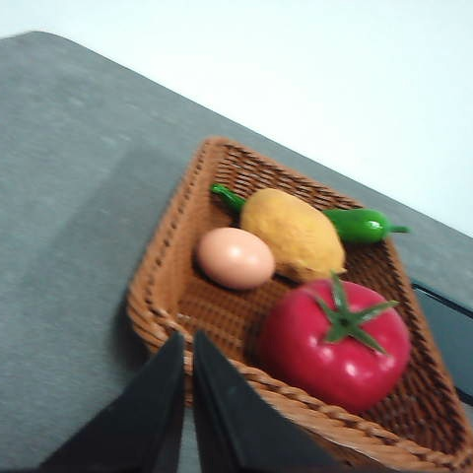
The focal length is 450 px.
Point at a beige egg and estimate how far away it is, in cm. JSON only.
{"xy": [235, 257], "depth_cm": 31.1}
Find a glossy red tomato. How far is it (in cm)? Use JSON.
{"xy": [334, 342], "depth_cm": 23.4}
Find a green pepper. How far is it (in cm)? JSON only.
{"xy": [356, 224], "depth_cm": 39.8}
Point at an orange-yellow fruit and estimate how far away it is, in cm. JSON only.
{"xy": [292, 234], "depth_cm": 34.5}
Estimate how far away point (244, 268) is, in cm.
31.3
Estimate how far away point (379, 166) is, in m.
0.726
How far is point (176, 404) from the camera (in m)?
0.100
